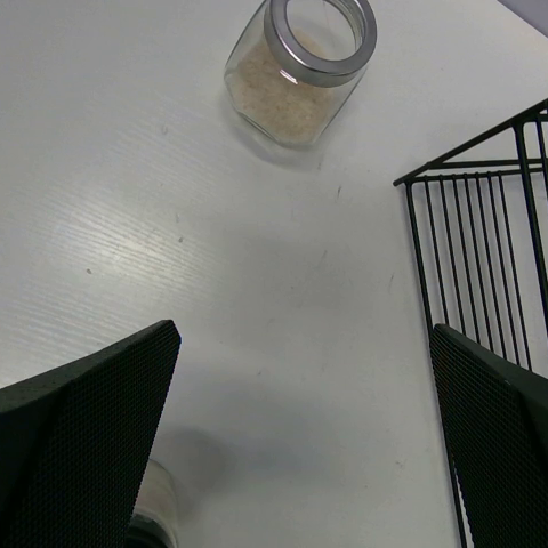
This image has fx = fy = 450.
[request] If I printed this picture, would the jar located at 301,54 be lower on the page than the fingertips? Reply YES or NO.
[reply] NO
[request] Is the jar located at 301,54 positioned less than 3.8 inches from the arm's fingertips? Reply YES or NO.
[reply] NO
